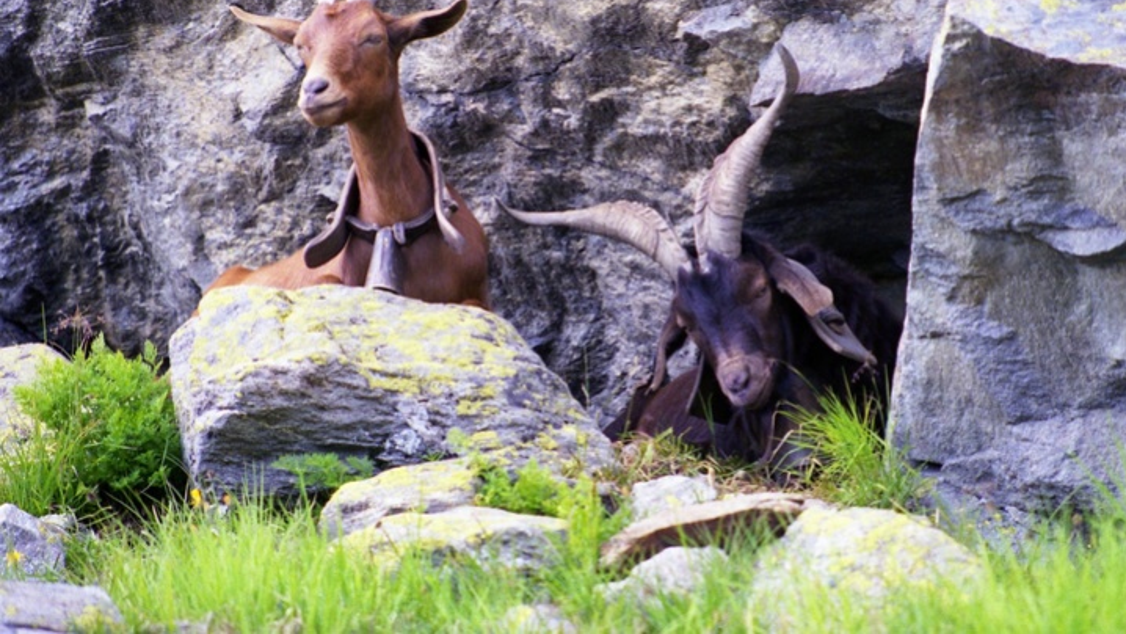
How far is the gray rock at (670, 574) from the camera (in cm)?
847.7
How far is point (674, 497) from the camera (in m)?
10.242
